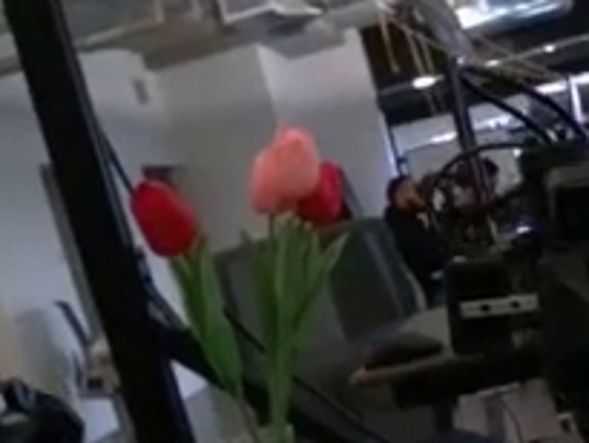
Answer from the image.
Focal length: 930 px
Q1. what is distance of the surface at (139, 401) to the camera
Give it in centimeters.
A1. ~80.4cm

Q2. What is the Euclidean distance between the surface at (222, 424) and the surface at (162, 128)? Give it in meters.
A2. ~4.965m

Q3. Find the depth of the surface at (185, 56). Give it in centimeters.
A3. ~566.7cm

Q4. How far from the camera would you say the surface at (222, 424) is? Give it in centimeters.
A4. ~79.9cm

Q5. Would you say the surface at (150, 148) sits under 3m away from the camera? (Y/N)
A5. N

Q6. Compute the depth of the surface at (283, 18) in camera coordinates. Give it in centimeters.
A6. ~557.3cm

